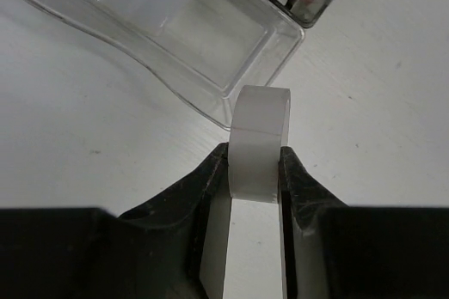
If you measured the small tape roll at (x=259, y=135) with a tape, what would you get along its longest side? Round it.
2 inches
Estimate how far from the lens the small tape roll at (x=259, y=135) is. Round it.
5 inches
